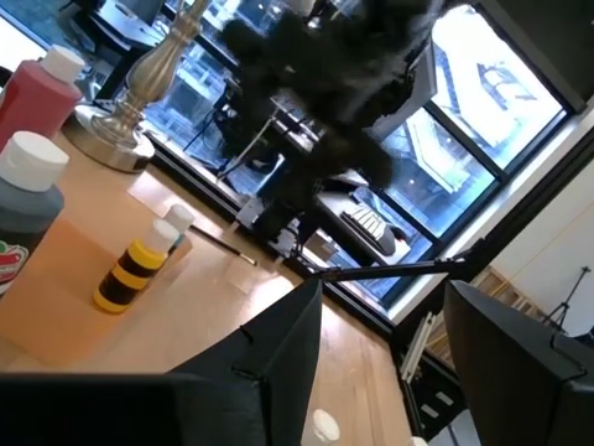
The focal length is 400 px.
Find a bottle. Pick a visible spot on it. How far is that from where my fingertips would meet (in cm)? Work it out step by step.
Where the fingertips would meet: pixel (382, 297), depth ~ 11.0 cm
Bottle: pixel (145, 255), depth ~ 37.1 cm
Ahead = object depth - fingertip depth = 37.1 - 11.0 = 26.1 cm
Right of the fingertips ~ -19.6 cm
Down from the fingertips ~ 0.7 cm
Total distance = sqrt(ahead**2 + right**2 + down**2) = sqrt(26.1**2 + (-19.6)**2 + 0.7**2) = 32.6 cm
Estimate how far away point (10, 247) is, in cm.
22.4
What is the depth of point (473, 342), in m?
0.086
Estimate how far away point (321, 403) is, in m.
0.516
